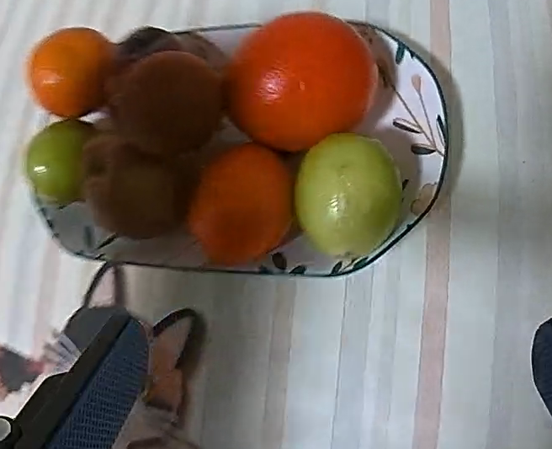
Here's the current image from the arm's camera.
- the point at (101, 276) z-depth (mm): 340
- depth to the point at (522, 268) (mm): 267
- lens-to-point at (509, 115) distance (mm): 289
- d(the point at (454, 179), the point at (101, 276)) (mm): 236
